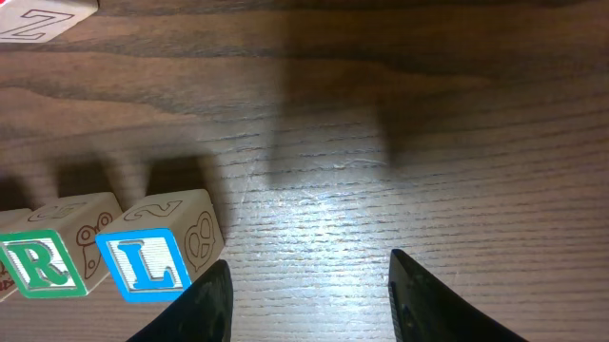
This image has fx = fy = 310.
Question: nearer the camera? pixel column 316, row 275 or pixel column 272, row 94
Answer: pixel column 272, row 94

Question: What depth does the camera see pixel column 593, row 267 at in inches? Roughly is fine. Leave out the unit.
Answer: 5

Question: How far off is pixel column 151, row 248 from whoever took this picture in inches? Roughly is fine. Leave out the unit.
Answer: 4

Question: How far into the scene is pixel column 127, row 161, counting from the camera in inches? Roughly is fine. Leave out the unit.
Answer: 5

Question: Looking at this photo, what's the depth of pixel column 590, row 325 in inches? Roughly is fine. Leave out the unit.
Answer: 5

